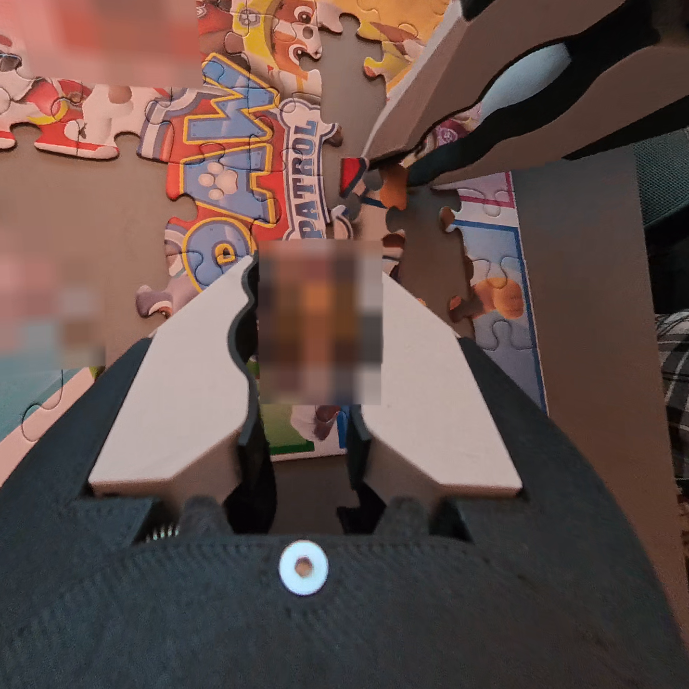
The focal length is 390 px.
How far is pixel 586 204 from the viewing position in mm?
214

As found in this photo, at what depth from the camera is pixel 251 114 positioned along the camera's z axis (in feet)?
0.505

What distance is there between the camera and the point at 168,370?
0.081 metres

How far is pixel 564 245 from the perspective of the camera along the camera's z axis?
0.206m

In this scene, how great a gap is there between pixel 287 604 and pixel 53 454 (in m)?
0.047

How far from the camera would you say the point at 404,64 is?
0.597 feet

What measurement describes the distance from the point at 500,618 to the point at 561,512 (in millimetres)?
22

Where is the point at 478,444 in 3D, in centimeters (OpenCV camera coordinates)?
(2.3, 1.7, 7.4)

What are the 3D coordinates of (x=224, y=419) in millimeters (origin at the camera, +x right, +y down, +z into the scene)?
(-23, 13, 73)

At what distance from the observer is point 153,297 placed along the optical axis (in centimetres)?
13.6

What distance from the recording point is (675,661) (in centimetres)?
5.4

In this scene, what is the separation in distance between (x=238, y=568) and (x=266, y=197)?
138 millimetres

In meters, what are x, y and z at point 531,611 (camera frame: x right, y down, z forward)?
(0.021, 0.030, 0.052)

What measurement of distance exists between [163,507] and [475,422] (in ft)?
0.186

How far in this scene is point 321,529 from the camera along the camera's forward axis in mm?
152

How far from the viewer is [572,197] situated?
21.2cm

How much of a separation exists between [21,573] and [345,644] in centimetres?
4.4
